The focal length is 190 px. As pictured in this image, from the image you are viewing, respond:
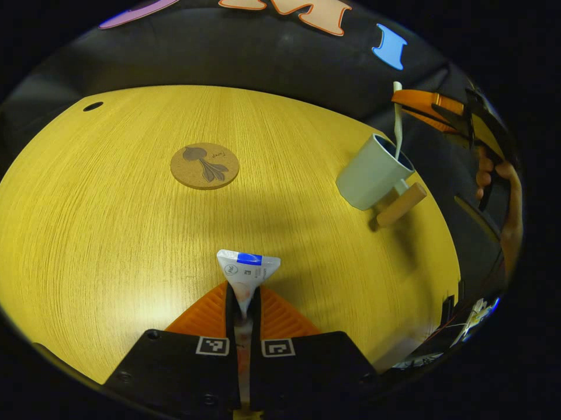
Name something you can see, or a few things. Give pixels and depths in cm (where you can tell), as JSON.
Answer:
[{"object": "bench", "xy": [77, 233]}, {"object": "coaster", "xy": [204, 165], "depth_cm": 20.1}, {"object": "toothbrush", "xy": [397, 119]}, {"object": "toothpaste", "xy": [246, 271], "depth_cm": 12.7}, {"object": "cup", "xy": [372, 172], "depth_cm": 20.5}]

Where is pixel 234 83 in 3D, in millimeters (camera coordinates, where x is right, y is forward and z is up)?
(-103, 387, 394)

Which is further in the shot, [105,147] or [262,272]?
[105,147]

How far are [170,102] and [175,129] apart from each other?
0.130m

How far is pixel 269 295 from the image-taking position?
0.398ft

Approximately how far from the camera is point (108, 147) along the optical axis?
6.53 inches

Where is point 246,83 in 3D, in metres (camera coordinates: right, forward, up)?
(-0.072, 0.398, 0.396)

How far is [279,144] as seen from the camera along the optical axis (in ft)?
0.922

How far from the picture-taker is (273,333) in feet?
0.256

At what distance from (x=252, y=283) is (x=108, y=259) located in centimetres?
13.2

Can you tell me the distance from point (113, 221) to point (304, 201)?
215 millimetres

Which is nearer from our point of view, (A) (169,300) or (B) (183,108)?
(A) (169,300)

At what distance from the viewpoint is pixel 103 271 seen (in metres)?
0.099

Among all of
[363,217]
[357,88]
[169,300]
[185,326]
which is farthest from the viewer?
[357,88]

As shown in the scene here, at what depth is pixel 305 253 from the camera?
18.8 cm

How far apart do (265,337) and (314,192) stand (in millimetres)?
202

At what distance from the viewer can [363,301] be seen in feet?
0.589

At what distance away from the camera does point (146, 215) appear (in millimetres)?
146
